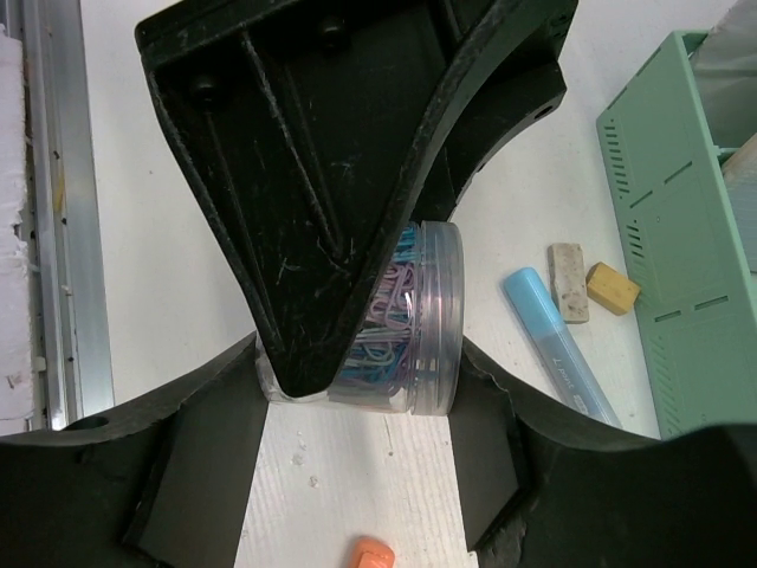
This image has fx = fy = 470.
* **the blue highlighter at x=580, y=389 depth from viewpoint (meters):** 0.282
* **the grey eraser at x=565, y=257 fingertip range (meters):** 0.213
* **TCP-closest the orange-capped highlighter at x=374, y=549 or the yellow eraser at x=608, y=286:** orange-capped highlighter
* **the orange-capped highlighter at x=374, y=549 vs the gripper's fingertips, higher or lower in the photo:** lower
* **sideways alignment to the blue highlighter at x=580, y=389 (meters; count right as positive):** 0.129
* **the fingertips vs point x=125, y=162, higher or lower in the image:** lower
